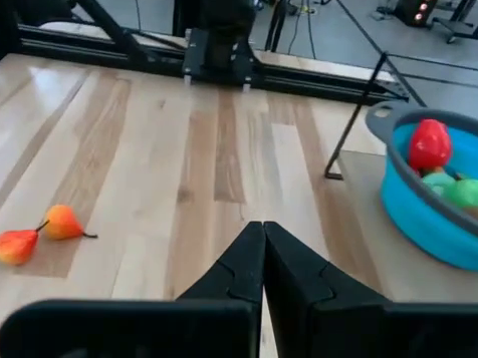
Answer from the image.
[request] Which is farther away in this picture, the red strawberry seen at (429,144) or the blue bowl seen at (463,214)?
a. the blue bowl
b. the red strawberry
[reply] b
